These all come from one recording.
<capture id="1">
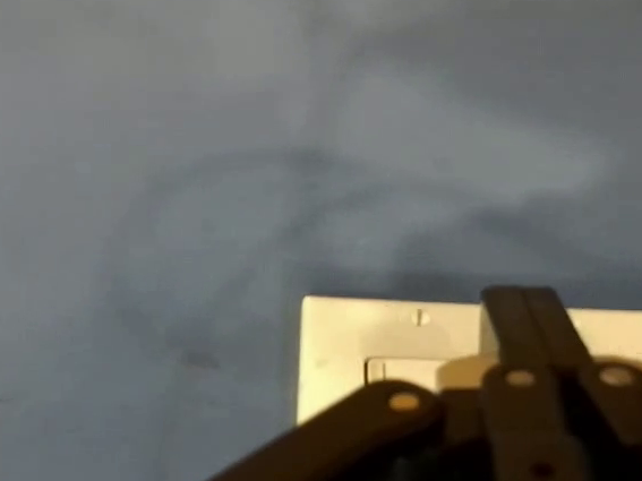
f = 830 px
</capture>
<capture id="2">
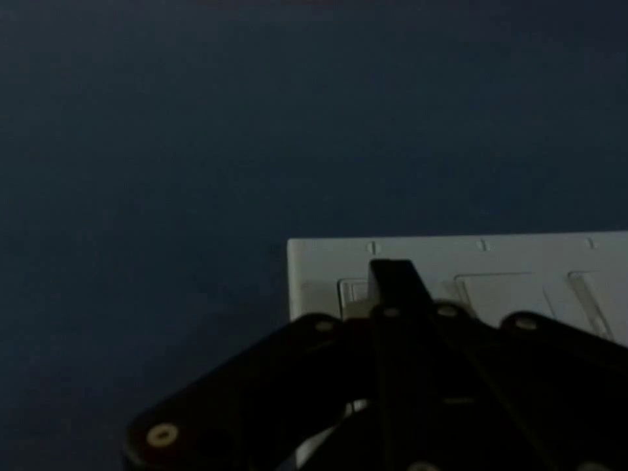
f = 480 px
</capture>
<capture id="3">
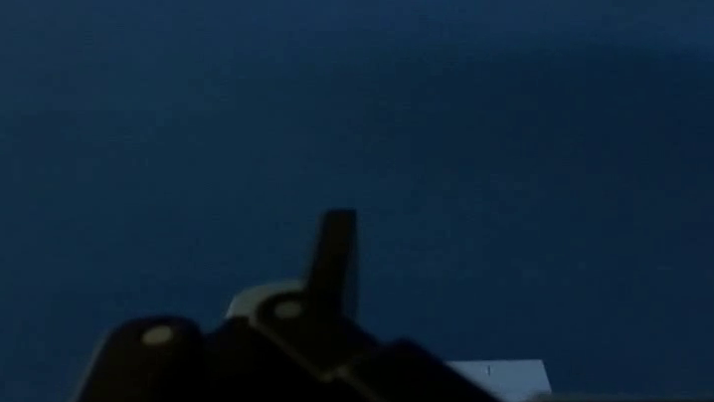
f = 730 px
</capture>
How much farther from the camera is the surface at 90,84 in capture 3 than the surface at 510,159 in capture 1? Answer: 28.7 centimeters.
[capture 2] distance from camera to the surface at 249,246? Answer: 20.5 centimeters.
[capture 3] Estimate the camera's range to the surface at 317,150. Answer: 53.6 centimeters.
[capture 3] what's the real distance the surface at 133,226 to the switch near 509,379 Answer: 24.5 centimeters.
